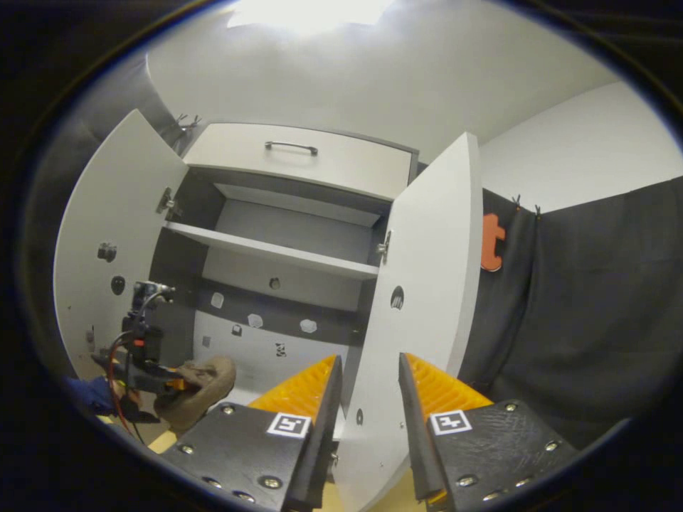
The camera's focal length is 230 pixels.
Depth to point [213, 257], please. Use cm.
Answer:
64.0 centimetres.
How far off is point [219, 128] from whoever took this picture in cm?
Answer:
41.9 centimetres.
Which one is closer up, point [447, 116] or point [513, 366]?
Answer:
Point [513, 366].
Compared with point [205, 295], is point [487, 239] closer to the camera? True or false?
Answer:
False.
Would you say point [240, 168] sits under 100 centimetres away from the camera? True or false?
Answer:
True.
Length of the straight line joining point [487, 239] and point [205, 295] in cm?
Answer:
105.4 centimetres.
